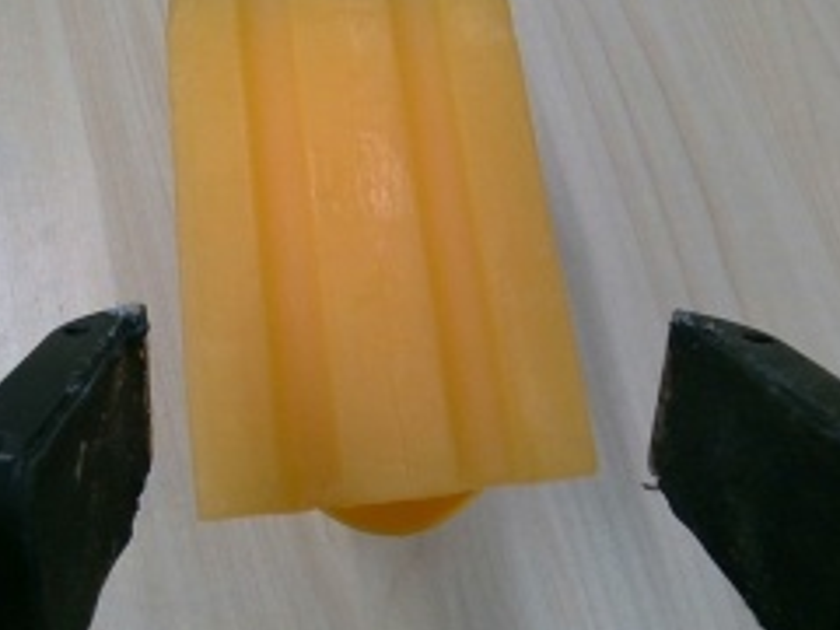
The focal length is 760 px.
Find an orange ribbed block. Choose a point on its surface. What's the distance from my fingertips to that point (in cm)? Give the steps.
Where the fingertips would meet: pixel (387, 341), depth ≈ 11.2 cm
Orange ribbed block: pixel (386, 393), depth ≈ 13.4 cm
Ahead = object depth − fingertip depth = 13.4 − 11.2 = 2.2 cm
Right of the fingertips ≈ 0.2 cm
Down from the fingertips ≈ 1.0 cm
Total distance = √(ahead² + right² + down²) = √(2.2² + 0.2² + 1.0²) = 2.4 cm
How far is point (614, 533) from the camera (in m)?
0.21
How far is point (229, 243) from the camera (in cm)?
13.8
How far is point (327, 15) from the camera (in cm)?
15.4
